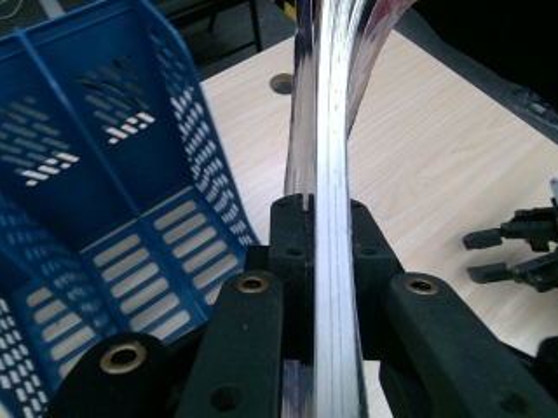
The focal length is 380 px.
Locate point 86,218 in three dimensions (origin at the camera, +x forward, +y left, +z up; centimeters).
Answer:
(43.8, 22.2, -1.1)

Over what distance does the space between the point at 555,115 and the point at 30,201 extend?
67.18 inches

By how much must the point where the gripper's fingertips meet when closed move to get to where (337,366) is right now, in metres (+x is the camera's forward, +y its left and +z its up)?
(-0.047, 0.001, -0.020)

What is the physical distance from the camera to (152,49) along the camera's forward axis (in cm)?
31.6

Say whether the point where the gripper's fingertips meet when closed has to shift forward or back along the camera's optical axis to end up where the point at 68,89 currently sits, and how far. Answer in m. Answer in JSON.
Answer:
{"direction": "forward", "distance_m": 0.199}

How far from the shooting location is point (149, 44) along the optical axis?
31.5 centimetres

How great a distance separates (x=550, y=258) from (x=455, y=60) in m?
1.40

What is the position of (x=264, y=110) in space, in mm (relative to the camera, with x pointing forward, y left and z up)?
(589, 23, 153)

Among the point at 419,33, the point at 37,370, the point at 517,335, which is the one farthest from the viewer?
the point at 419,33

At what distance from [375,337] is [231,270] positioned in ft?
1.27

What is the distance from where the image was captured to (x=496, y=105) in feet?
1.97

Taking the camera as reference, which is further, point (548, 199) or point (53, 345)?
point (548, 199)

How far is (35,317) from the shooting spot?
43.0 centimetres

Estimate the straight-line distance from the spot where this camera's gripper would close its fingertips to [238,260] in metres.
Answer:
0.36

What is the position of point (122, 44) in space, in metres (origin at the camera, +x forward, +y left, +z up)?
(0.311, 0.128, 0.136)

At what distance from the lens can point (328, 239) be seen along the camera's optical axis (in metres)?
0.08

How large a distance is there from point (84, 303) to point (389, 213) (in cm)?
37.0

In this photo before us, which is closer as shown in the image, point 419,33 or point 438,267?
point 438,267

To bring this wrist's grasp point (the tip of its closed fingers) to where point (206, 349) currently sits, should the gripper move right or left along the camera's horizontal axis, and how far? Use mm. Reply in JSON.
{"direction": "left", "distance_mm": 22}

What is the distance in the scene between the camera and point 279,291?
2.81 inches

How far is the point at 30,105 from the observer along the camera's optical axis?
30.2 cm

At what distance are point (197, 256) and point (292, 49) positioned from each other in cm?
40.8

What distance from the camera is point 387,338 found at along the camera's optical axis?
7.8 cm

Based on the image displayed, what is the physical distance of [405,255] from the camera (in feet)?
1.55

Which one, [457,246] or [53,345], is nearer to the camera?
[53,345]

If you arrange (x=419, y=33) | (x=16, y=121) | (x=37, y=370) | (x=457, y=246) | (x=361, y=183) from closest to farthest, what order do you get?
(x=16, y=121) → (x=37, y=370) → (x=457, y=246) → (x=361, y=183) → (x=419, y=33)

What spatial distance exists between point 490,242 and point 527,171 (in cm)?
17.7
